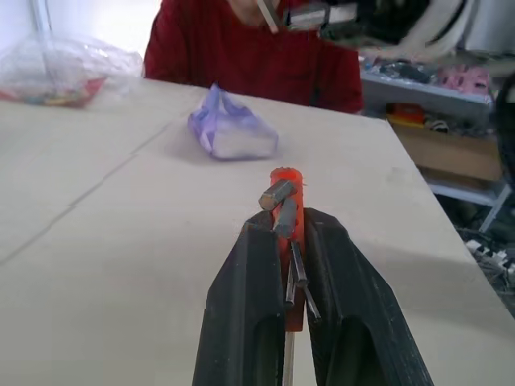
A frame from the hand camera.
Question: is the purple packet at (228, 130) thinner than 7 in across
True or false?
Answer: true

